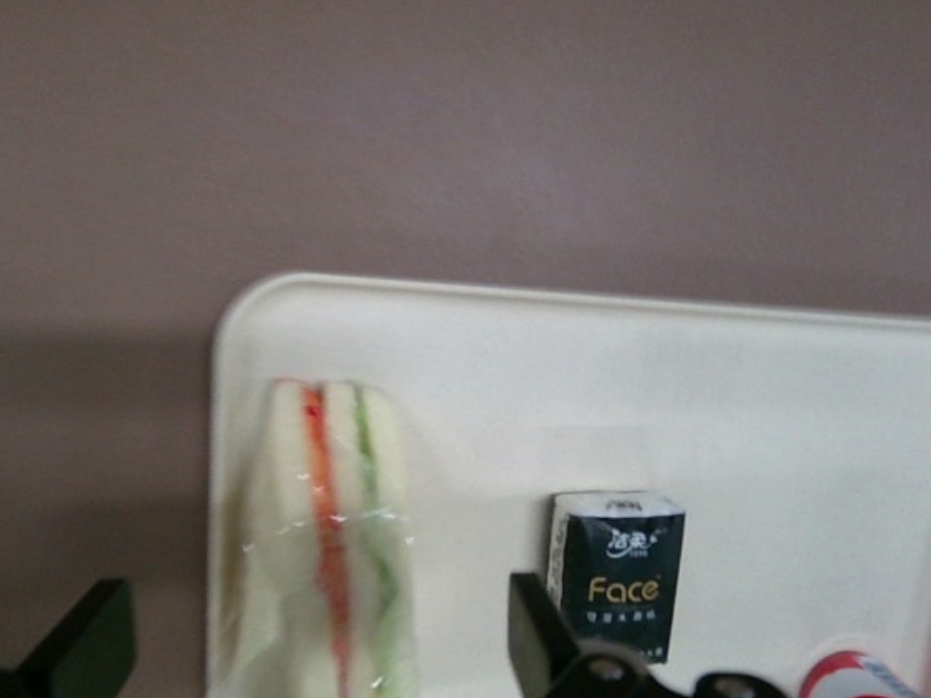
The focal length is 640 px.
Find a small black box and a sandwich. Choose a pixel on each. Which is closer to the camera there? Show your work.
Small black box: at (615, 573), depth ≈ 27.1 cm
Sandwich: at (328, 583), depth ≈ 22.2 cm
Compare the depths: 22.2 < 27.1
Answer: sandwich
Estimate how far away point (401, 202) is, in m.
0.266
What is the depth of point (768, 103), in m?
0.286
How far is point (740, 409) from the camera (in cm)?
30.5
